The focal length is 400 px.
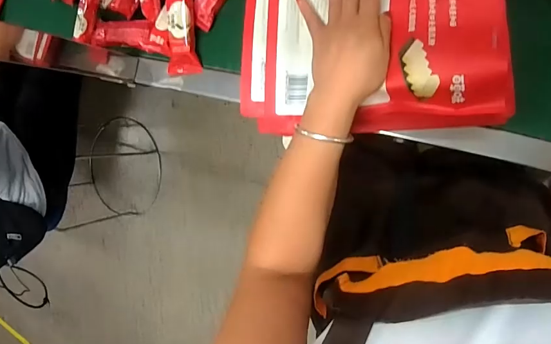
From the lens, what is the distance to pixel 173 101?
1.302 meters

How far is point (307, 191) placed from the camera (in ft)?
1.284

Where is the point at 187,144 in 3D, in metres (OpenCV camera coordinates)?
(-0.298, -0.088, 1.306)

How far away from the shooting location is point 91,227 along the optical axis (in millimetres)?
1394

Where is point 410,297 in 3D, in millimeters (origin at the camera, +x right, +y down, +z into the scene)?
(94, 93, 266)

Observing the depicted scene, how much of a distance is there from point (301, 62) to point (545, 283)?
36.5 centimetres

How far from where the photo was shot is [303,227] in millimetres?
394

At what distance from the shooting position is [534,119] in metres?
0.422

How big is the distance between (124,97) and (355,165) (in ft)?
3.603

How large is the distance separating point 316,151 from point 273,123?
11.4 centimetres

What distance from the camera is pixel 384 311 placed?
0.262m

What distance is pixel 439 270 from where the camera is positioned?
11.01 inches

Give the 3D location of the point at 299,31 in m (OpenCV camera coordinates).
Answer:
(0.025, -0.172, 0.467)

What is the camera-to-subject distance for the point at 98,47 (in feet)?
1.911

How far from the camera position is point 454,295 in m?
0.251
